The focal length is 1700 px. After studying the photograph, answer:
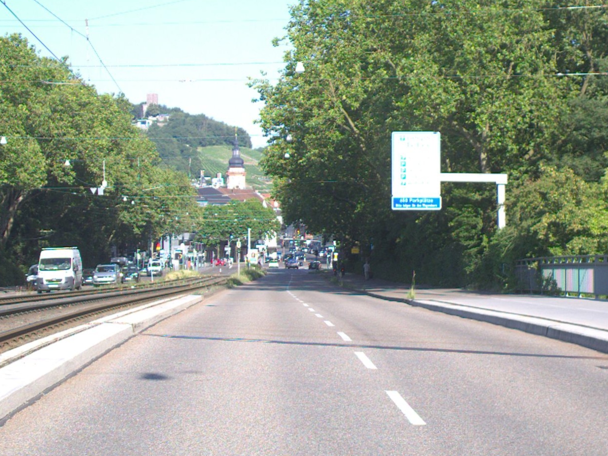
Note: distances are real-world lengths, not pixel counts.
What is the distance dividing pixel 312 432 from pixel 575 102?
55.4 metres

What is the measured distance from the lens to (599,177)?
5949 cm

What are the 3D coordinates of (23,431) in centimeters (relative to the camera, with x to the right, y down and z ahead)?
(-208, 150, 1253)

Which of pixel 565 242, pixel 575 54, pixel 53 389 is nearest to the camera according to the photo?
pixel 53 389

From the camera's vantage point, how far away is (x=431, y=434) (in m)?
12.7

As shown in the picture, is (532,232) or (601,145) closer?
(532,232)

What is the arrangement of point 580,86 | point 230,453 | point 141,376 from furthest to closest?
point 580,86, point 141,376, point 230,453

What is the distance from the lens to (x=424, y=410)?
1443 cm

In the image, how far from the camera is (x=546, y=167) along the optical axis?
68.7m

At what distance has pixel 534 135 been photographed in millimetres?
70824

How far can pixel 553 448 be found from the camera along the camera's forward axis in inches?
472

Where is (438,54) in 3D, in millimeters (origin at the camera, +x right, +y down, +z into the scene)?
(5538, -7115, 70207)

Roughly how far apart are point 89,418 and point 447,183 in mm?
55071

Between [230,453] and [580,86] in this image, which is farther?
[580,86]

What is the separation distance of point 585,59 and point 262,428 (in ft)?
208

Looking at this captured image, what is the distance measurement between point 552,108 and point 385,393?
6110 cm

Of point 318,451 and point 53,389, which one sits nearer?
point 318,451

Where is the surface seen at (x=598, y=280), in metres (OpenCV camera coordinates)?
(8.38, 1.49, 48.32)

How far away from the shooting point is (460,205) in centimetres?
7955

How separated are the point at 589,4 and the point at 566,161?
29.1 ft

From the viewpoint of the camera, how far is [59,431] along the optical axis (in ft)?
41.3

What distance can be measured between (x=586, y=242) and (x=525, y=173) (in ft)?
54.6

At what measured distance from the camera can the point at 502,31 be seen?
217ft
